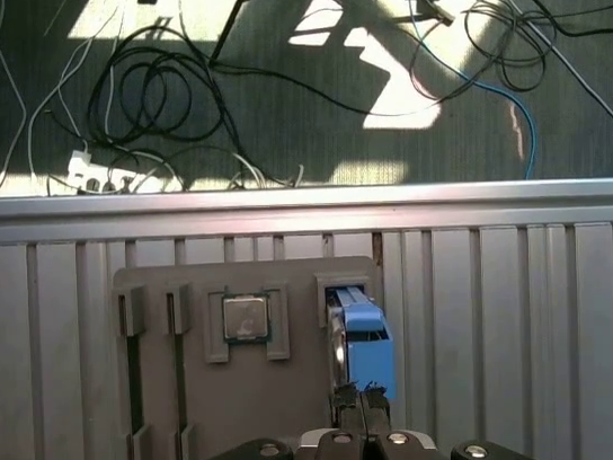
Estimate the distance between the camera and the grey holder tray at (246, 398). -> 34.9 cm
Could you estimate how far the square processor chip at (246, 318) is from the camera? -> 33.8 cm
How far is the point at (394, 125) from me, looking through this camera? -> 117.2 cm
Distance between the disk at (367, 343) and the grey holder tray at (246, 398) please -> 18.6 cm
Which of the disk at (367, 343) and the point at (169, 150) is at the greater distance from the camera? -> the point at (169, 150)
what's the real distance the square processor chip at (246, 318) to the point at (362, 138) -> 91.1 cm
Give the 3D distance separating the point at (67, 40) and the point at (358, 1). -> 78.2 cm
Tell me the distance between the camera and the point at (362, 138). -> 117.3 cm
